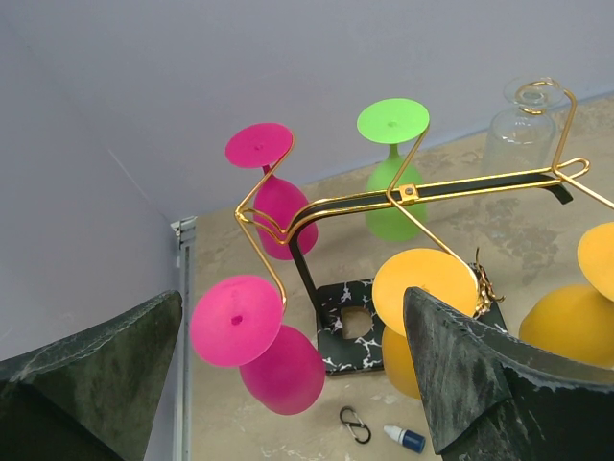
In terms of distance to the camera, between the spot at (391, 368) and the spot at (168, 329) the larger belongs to the spot at (391, 368).
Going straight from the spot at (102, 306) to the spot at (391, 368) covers 0.399 meters.
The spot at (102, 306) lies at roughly 0.513 meters from the camera.
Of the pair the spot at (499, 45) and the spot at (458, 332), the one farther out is the spot at (499, 45).
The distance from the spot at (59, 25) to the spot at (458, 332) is 0.644 meters.
